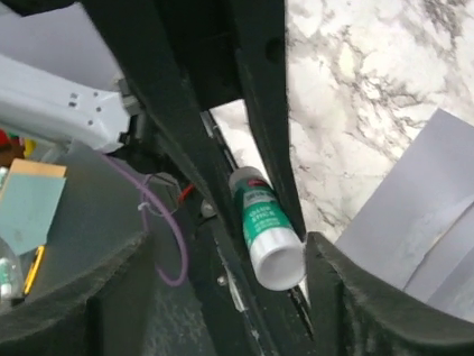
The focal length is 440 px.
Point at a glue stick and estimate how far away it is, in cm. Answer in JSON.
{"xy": [275, 246], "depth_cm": 15.3}
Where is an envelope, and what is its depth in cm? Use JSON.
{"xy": [444, 229], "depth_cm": 42.2}
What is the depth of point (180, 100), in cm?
15.7
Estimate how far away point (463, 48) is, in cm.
45.5
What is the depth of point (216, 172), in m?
0.17
